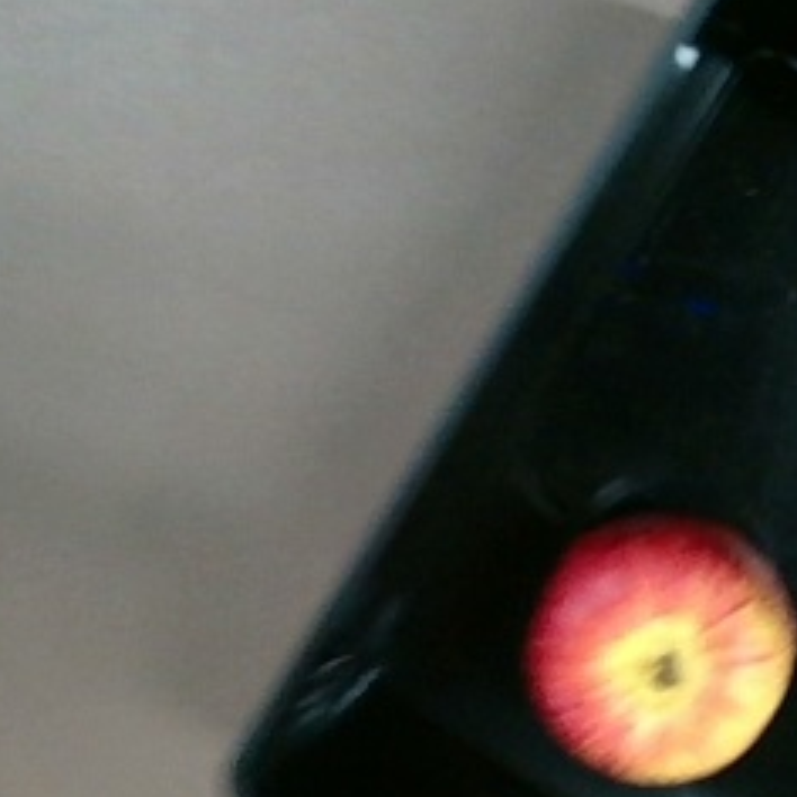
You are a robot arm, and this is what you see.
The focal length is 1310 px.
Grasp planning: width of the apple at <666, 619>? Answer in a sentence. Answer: The apple at <666, 619> is approximately 6.6 centimetres in width.
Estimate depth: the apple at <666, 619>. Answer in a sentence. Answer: The apple at <666, 619> has a depth from the camera of 33.1 centimetres.
